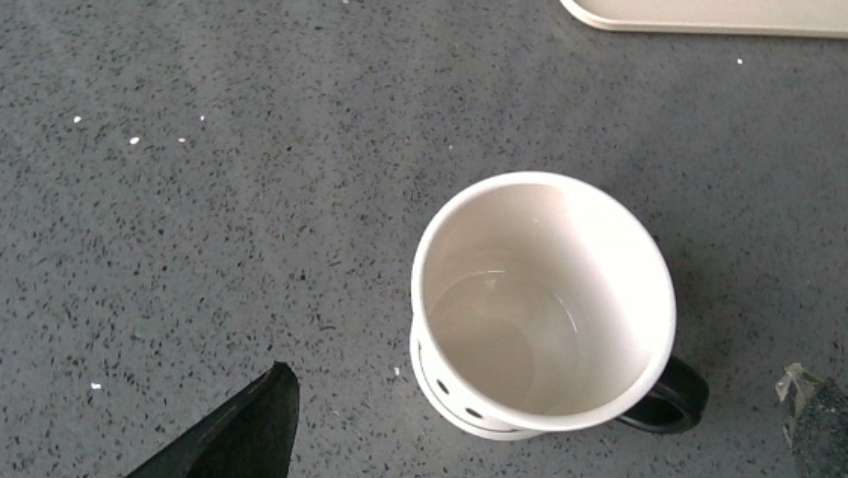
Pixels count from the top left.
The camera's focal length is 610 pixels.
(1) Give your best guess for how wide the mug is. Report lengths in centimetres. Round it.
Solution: 9 centimetres
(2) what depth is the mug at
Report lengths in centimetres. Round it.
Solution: 28 centimetres
